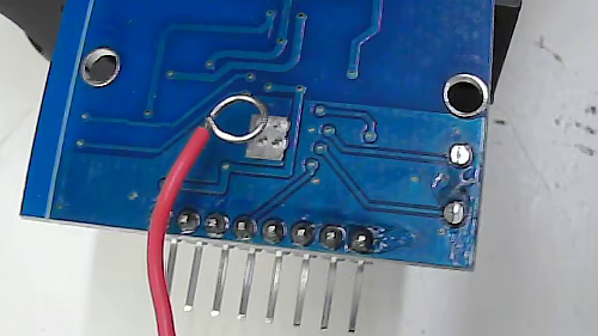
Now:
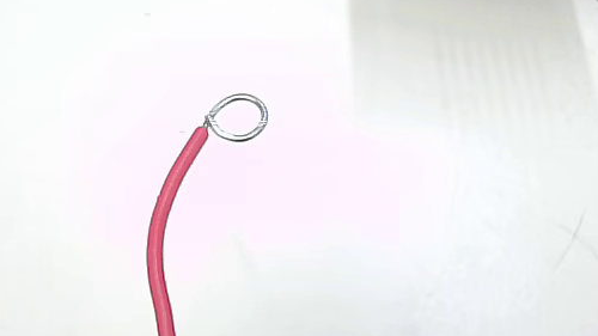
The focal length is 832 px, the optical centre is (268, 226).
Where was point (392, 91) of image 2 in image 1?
out of view
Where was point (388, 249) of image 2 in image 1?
out of view
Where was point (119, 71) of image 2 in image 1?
out of view
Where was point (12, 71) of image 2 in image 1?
out of view
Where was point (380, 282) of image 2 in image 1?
out of view
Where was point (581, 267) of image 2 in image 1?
out of view
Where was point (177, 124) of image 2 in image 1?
out of view
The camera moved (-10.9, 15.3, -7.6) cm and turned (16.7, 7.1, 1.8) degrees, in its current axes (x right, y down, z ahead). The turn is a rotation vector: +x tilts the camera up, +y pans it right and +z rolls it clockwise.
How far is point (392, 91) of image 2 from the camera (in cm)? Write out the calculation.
Match in image 1: out of view, so can't triangulate
Depth ≈ 27.9 cm
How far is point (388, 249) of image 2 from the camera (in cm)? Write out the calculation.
Match in image 1: out of view, so can't triangulate
Depth ≈ 25.2 cm
